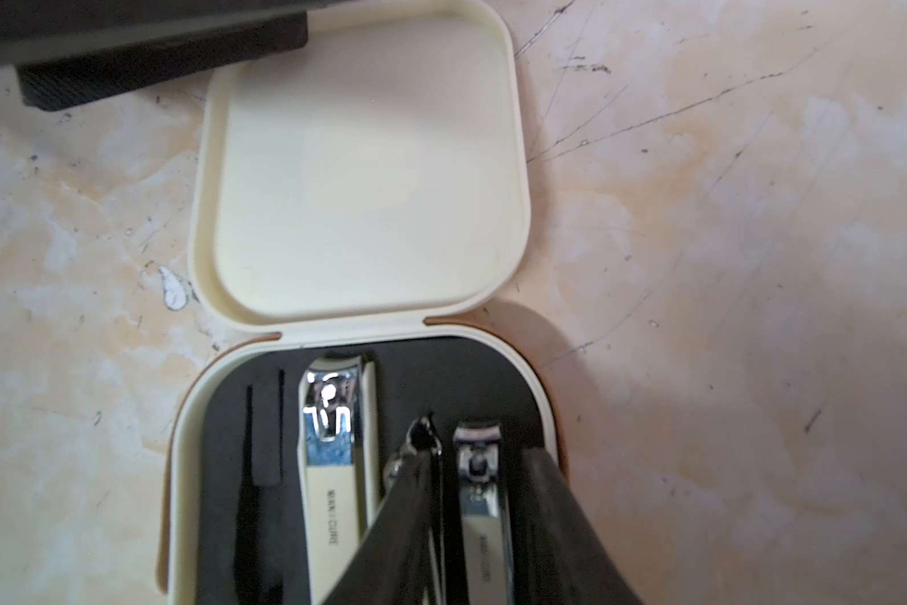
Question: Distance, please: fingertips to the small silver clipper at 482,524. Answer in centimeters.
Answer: 1.2 centimeters

